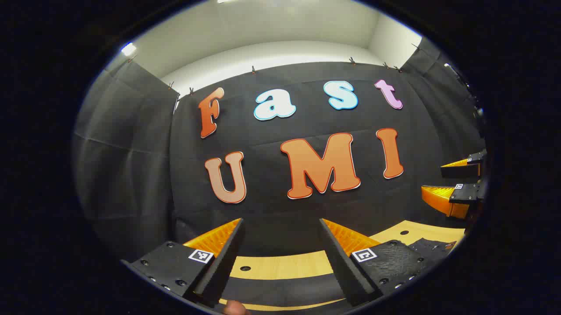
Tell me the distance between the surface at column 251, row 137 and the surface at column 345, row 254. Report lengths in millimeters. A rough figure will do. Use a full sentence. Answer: Going straight from the surface at column 251, row 137 to the surface at column 345, row 254 covers 611 mm.
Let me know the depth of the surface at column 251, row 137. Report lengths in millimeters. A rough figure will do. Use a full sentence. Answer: The depth of the surface at column 251, row 137 is 620 mm.
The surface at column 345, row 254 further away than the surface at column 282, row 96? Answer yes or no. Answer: no
